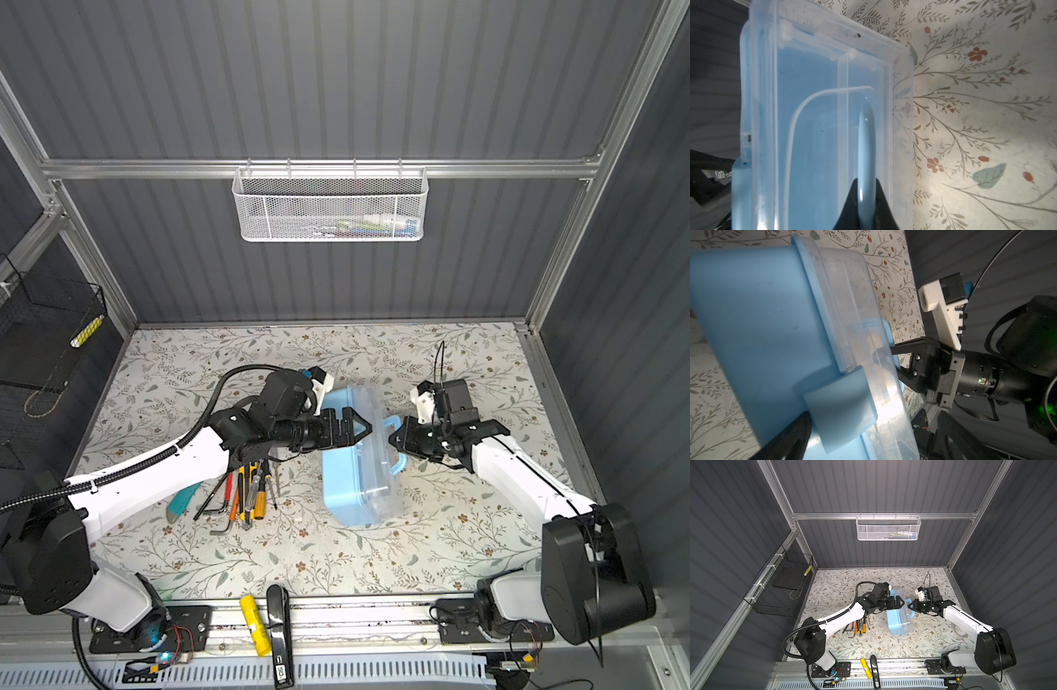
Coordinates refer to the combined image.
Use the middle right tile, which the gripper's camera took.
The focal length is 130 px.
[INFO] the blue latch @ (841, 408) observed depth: 9.5 cm
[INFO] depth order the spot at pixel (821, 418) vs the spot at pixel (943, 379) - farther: the spot at pixel (943, 379)
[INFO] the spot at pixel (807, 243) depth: 10.1 cm
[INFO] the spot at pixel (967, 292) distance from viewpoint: 16.2 cm
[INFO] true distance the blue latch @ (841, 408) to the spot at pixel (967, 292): 19.0 cm
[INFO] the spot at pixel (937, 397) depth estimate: 15.3 cm
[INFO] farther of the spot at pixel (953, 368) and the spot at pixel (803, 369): the spot at pixel (953, 368)
